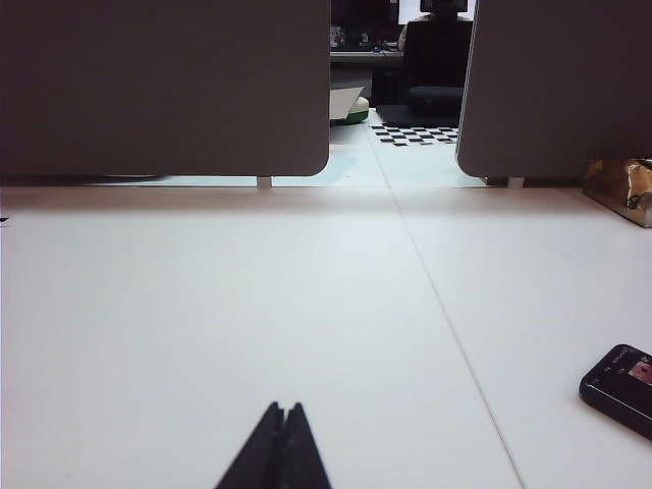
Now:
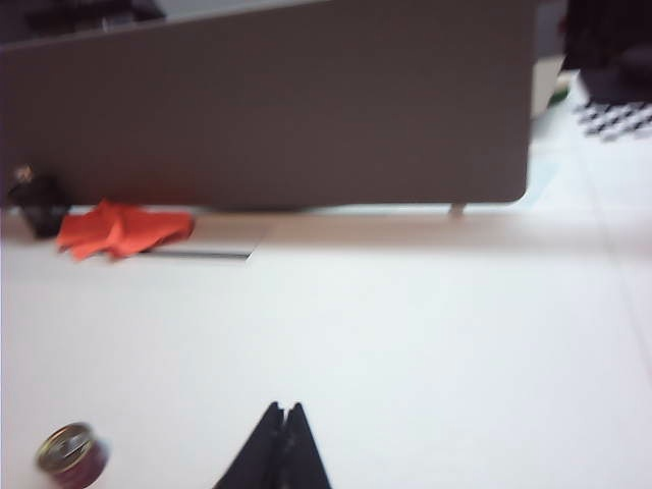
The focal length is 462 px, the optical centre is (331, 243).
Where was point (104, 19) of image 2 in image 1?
out of view
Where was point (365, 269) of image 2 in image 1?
[159, 225]
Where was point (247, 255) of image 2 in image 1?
[3, 220]
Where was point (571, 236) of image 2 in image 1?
[367, 201]
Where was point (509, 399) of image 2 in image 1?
[305, 313]
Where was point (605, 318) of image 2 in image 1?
[395, 251]
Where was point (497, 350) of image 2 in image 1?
[296, 278]
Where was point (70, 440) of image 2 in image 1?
out of view
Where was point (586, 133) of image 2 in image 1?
[381, 141]
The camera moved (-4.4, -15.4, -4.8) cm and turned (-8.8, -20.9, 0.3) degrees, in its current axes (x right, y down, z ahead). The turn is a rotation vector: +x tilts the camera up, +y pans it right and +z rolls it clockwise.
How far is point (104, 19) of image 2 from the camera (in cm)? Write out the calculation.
In image 1: out of view, so can't triangulate
Estimated depth ~ 169.3 cm
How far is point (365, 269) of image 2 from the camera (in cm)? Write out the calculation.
In image 1: (159, 225)
Lens distortion: small
With the camera's turn undone = (159, 225) rotated by (8.8, 20.9, -0.3) degrees = (334, 156)
Disparity in y = 156 - 269 = -113 px
Pixels from centre = 156 - 243 = -87 px
Depth = (focal length * move down - pixels from centre * move ahead) / disparity = (462 * (-15.4) - (-87) * (-4.8)) / (-113) = (-7114.8 - 417.6) / (-113) = -7532.4 / (-113) = 66.7 cm
